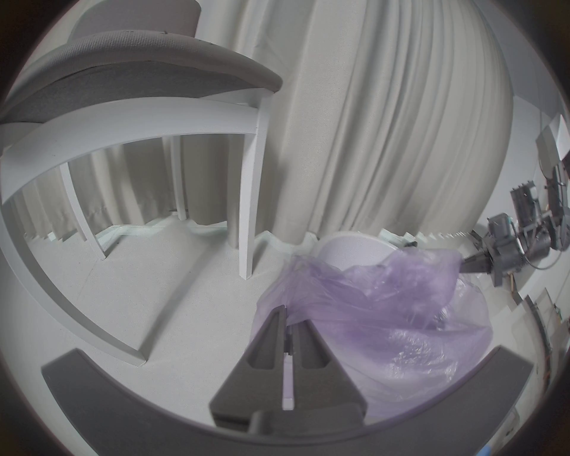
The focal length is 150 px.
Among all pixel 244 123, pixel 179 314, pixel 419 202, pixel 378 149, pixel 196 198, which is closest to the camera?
pixel 244 123

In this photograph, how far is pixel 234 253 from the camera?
18.69 inches

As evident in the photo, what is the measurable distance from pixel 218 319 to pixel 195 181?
1.306 ft

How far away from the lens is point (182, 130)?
0.417 feet

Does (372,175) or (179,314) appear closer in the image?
(179,314)

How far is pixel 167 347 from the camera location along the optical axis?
0.222 metres

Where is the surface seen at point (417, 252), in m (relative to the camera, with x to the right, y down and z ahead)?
(0.229, 0.042, 0.213)

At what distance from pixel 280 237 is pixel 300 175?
0.229m

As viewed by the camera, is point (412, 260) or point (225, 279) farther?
point (225, 279)

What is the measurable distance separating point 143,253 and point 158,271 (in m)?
0.112

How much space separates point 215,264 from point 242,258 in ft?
0.394

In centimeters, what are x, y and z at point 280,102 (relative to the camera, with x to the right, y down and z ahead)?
(-1.2, -33.0, 33.4)

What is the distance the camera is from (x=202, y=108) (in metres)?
0.128

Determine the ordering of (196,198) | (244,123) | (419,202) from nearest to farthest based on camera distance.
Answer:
(244,123)
(196,198)
(419,202)

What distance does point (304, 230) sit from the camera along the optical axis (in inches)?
20.79

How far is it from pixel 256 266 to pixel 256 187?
0.884 feet

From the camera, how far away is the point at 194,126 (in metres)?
0.136

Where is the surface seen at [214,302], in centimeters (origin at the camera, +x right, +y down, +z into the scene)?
(-17.0, 18.1, 33.2)

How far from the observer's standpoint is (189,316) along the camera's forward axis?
291 millimetres

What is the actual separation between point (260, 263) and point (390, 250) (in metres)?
0.357

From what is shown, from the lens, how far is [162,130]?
109 mm

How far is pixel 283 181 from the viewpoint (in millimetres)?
459

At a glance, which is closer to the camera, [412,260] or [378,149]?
[412,260]
